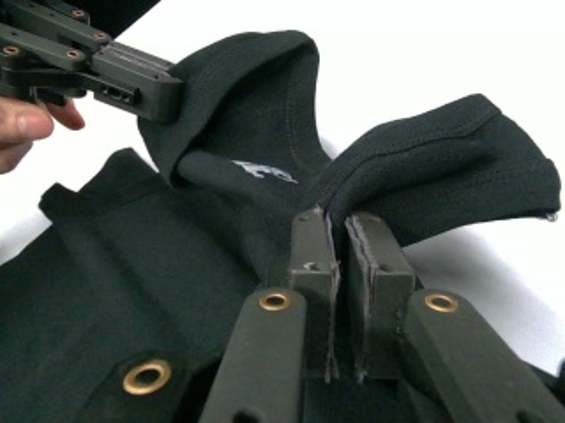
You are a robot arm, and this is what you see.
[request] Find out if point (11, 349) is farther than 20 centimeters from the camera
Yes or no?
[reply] yes
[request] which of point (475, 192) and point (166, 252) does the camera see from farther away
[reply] point (166, 252)
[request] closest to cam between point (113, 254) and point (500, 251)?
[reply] point (500, 251)
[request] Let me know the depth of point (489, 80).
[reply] ~21.3 centimeters
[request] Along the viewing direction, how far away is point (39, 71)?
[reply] ~16.9 centimeters
